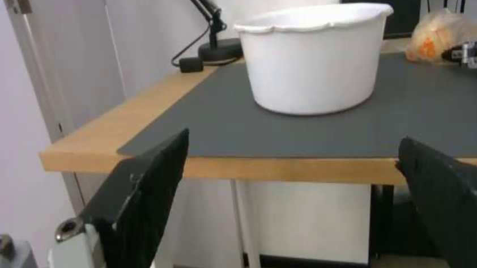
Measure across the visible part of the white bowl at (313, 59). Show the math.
Physical span ≈ 18.7 cm
Edge pixels: (247, 68), (379, 52)
Span in pixels = √((379 − 247)² + (68 − 52)²) = 133 px
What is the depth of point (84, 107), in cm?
89.0
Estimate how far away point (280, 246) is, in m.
1.227
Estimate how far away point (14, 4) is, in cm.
64.4
